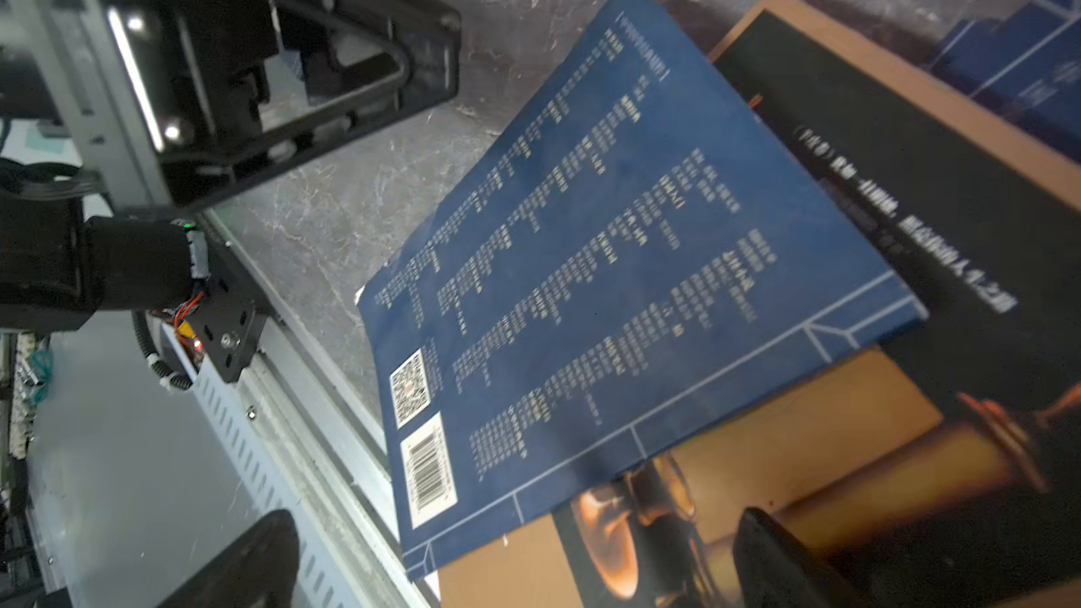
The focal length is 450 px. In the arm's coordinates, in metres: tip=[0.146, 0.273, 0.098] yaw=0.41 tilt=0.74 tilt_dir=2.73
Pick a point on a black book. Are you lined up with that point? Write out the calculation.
Black book: at (1012, 305)
Where the gripper would land, going straight down: (594, 486)
Offset right in the picture: about 0.086 m
Offset up in the picture: about 0.049 m
Picture right, in the arm's axes = (cos(yaw), sin(yaw)) = (cos(0.41), sin(0.41)) = (0.917, 0.399)
Picture up, in the arm's axes = (-sin(yaw), cos(yaw)) = (-0.399, 0.917)
Move = offset right * picture right + offset up * picture up = 0.086 * (0.917, 0.399) + 0.049 * (-0.399, 0.917) = (0.059, 0.079) m
Goal = tip + move = (0.146, 0.273) + (0.059, 0.079) = (0.205, 0.352) m
Length of the move = sqrt(0.059^2 + 0.079^2) = 0.099 m
Lined up (within 0.02 m)? 0.099 >= 0.02, so no
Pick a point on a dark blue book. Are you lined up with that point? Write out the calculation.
Dark blue book: at (617, 250)
Where the gripper would land, going straight down: (594, 486)
Offset right in the picture: about 0.003 m
Offset up in the picture: about 0.065 m
Picture right, in the arm's axes = (cos(yaw), sin(yaw)) = (cos(0.41), sin(0.41)) = (0.917, 0.399)
Picture up, in the arm's axes = (-sin(yaw), cos(yaw)) = (-0.399, 0.917)
Move = offset right * picture right + offset up * picture up = 0.003 * (0.917, 0.399) + 0.065 * (-0.399, 0.917) = (-0.023, 0.061) m
Goal = tip + move = (0.146, 0.273) + (-0.023, 0.061) = (0.123, 0.334) m
Length of the move = sqrt((-0.023)^2 + 0.061^2) = 0.065 m
Lined up (within 0.02 m)? 0.065 >= 0.02, so no
